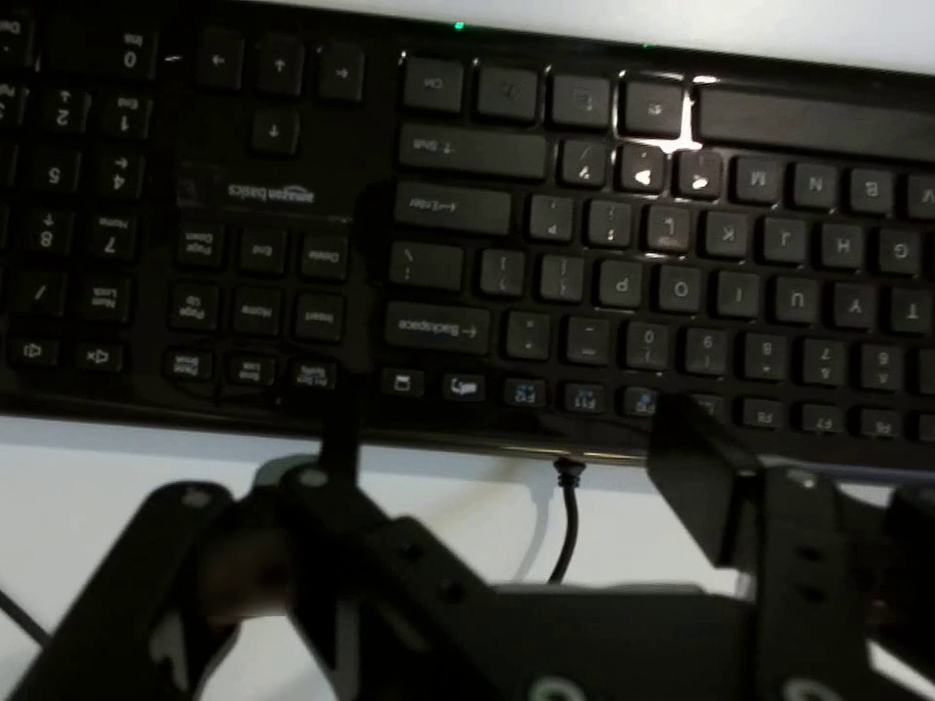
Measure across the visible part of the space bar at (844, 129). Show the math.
Actual size: about 1.6 cm
Endpoints: (842, 153), (847, 105)
Size in the image = sqrt((847 - 842)^2 + (153 - 105)^2) = 48 px
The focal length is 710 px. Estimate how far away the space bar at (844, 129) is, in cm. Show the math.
Distance = focal length * actual size / size in the image = 710 * 1.6 / 48 = 23.7 cm
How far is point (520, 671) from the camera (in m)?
0.07
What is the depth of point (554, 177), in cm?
22.7
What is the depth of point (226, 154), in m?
0.22
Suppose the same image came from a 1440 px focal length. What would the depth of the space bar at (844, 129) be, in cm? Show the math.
Distance = focal length * actual size / size in the image = 1440 * 1.6 / 48 = 48.0 cm
